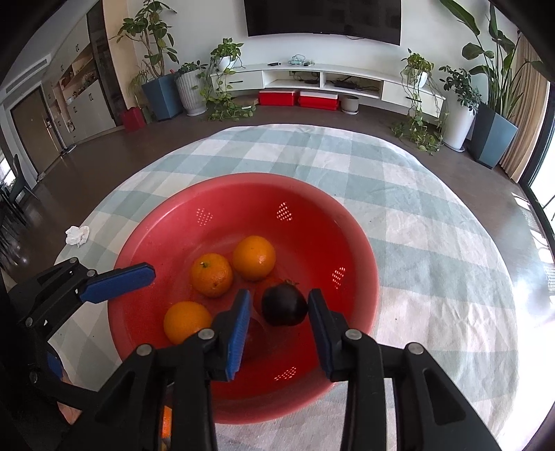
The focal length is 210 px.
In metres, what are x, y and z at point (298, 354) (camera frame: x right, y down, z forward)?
(0.013, 0.073, 0.123)

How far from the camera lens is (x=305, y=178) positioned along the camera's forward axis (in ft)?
0.85

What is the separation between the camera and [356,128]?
159.0 cm

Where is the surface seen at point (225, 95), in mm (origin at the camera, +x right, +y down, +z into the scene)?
(-565, -1568, 1850)

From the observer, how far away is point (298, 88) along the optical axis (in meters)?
1.79

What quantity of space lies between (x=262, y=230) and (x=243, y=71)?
2.32 metres

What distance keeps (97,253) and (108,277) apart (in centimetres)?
19.1

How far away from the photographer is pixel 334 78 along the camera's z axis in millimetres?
1717

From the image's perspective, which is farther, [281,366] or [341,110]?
[341,110]

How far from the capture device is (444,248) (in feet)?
0.59

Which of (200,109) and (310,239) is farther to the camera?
(200,109)

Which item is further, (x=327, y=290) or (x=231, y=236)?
(x=231, y=236)

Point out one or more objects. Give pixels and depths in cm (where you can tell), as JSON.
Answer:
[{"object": "crumpled white tissue", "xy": [77, 235]}, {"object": "red perforated bowl", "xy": [361, 250], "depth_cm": 13.6}]

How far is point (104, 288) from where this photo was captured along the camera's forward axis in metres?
0.10

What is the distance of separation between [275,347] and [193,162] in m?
0.32

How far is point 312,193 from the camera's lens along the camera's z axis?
0.17 metres

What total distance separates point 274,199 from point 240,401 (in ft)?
0.51

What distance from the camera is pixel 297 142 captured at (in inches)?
12.75
